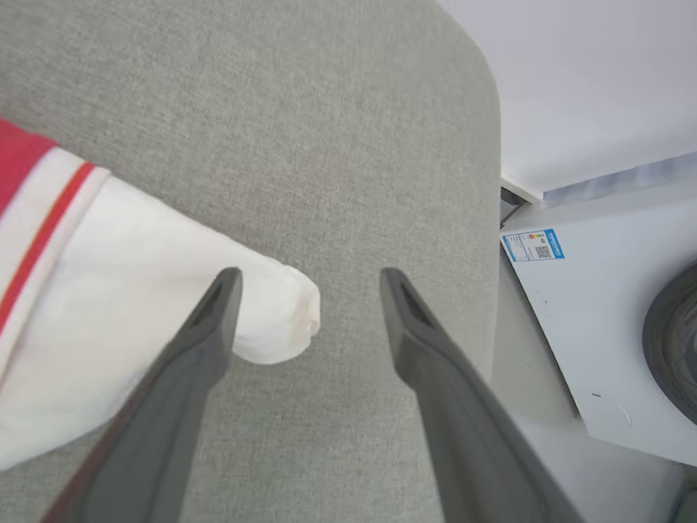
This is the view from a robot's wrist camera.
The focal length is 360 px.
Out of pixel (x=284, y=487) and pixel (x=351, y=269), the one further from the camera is pixel (x=351, y=269).
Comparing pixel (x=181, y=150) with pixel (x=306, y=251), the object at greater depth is pixel (x=306, y=251).
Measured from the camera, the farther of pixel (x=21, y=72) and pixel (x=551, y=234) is pixel (x=551, y=234).
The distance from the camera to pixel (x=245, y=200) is 0.160m.
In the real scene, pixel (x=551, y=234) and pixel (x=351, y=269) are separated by 0.700m, point to point.
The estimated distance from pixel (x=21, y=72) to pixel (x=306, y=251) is 0.136m.
